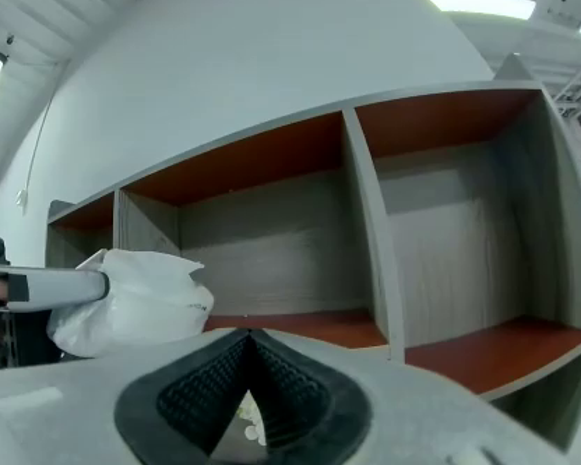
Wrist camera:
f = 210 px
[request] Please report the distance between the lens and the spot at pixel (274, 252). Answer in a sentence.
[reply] The spot at pixel (274, 252) sits 31.6 centimeters from the camera.
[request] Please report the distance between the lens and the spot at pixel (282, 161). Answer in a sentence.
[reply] The spot at pixel (282, 161) sits 26.4 centimeters from the camera.
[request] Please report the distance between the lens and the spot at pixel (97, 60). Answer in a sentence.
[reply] The spot at pixel (97, 60) sits 58.9 centimeters from the camera.
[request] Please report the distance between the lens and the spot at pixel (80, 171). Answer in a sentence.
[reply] The spot at pixel (80, 171) sits 46.9 centimeters from the camera.
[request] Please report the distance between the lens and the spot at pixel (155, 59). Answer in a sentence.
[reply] The spot at pixel (155, 59) sits 44.8 centimeters from the camera.
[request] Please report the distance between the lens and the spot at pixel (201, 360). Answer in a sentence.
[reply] The spot at pixel (201, 360) sits 6.6 centimeters from the camera.
